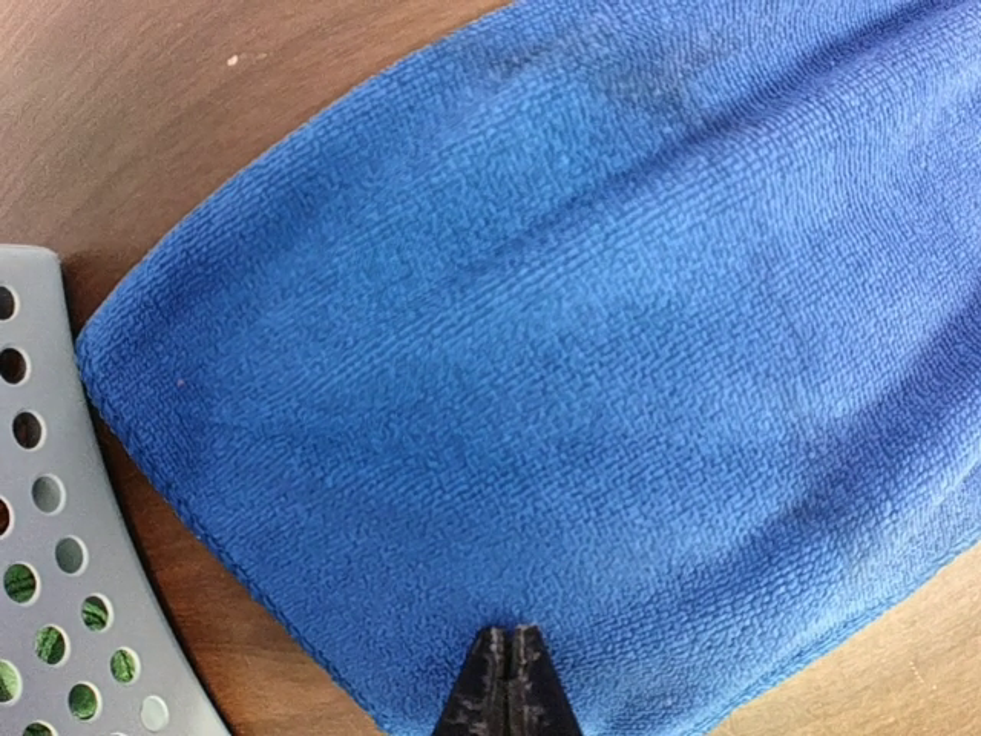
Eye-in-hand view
What is the fingertip distance to the blue towel near x=580, y=338? Answer in inches. Digits only.
2.4
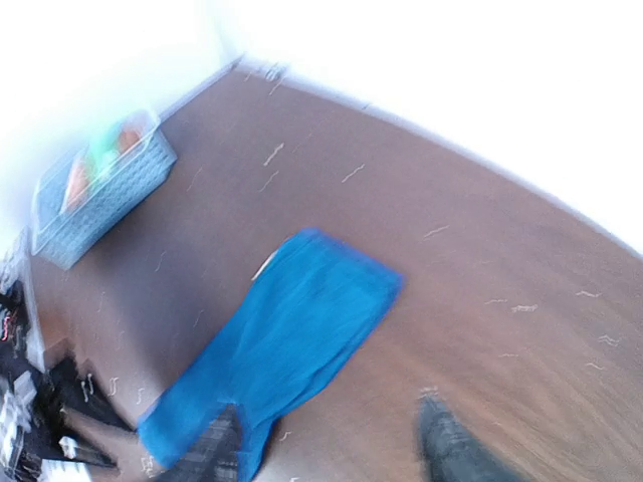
What is the fingertip distance to the blue towel near x=323, y=295? Answer in inches. Digits only.
11.2
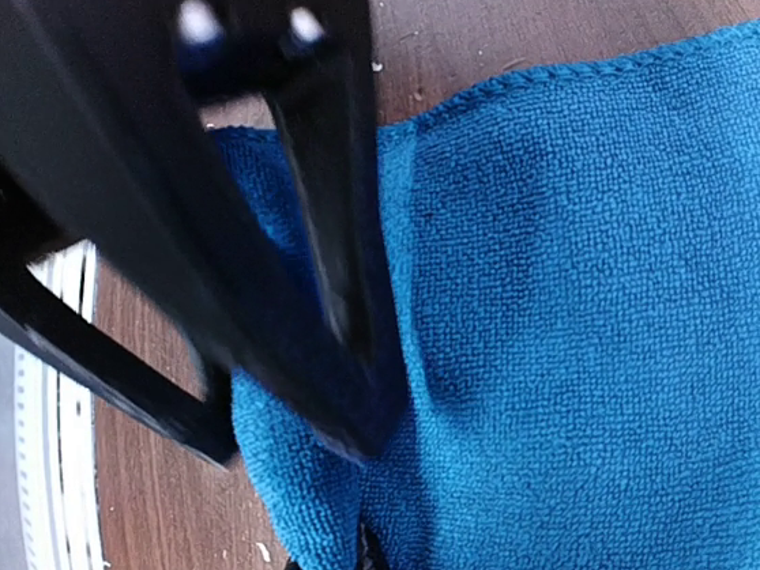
What is the fingertip distance to the blue towel near x=564, y=486? Answer in inches. Digits only.
2.0
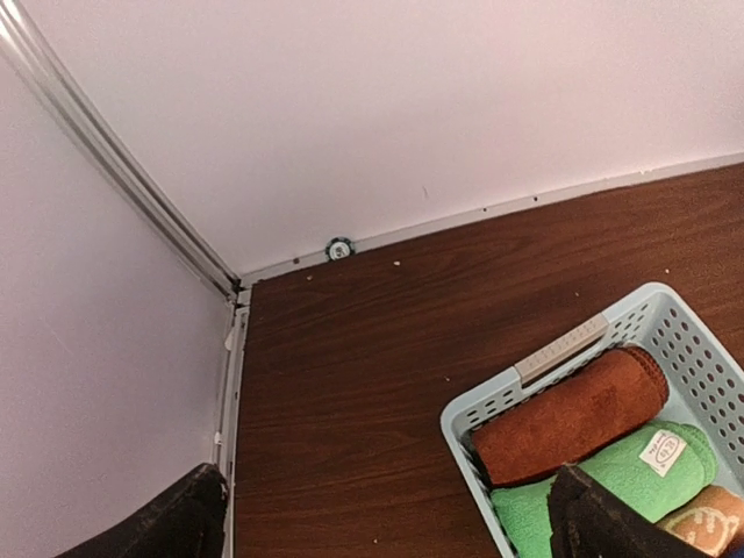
What is the fingertip distance to the green towel near x=616, y=467? Answer in inches. Digits only.
8.3
